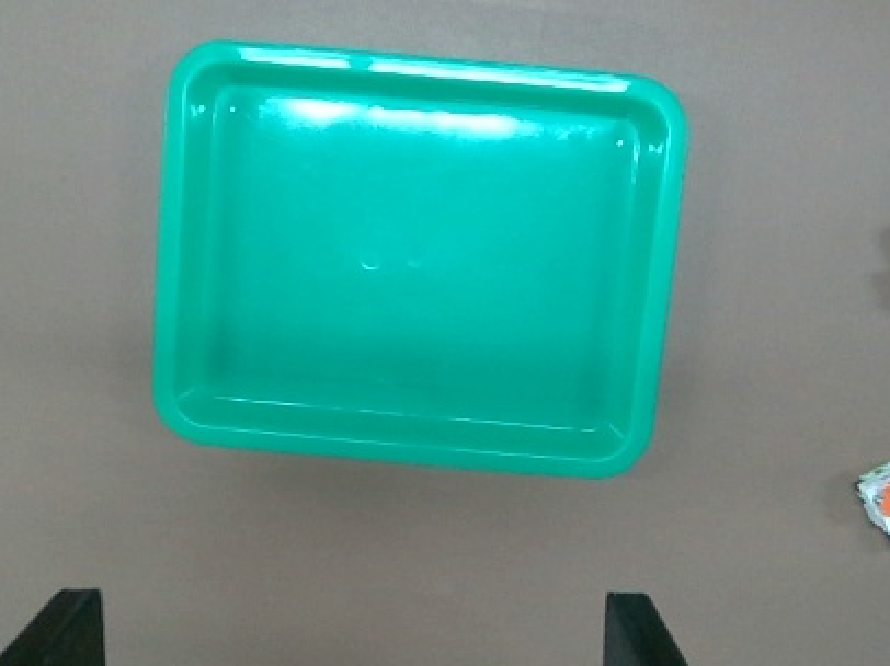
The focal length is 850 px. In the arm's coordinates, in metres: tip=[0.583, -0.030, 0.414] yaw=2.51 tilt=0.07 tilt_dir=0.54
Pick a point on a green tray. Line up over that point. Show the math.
Green tray: pixel (419, 248)
Spot straight below the gripper: (411, 290)
Error right in the picture ≈ 0.007 m
Error up in the picture ≈ 0.028 m
Picture right, in the arm's axes = (cos(yaw), sin(yaw)) = (cos(2.51), sin(2.51)) = (-0.807, 0.590)
Picture up, in the arm's axes = (-sin(yaw), cos(yaw)) = (-0.590, -0.807)
Move = error right × picture right + error up × picture up = 0.007 × (-0.807, 0.590) + 0.028 × (-0.590, -0.807) = (-0.022, -0.018) m
New position = tip + move = (0.583, -0.030) + (-0.022, -0.018) = (0.561, -0.048) m
Length of the move = √((-0.022)² + (-0.018)²) = 0.028 m
Lined up to begin with (within 0.02 m)? 0.028 ≥ 0.02, so no
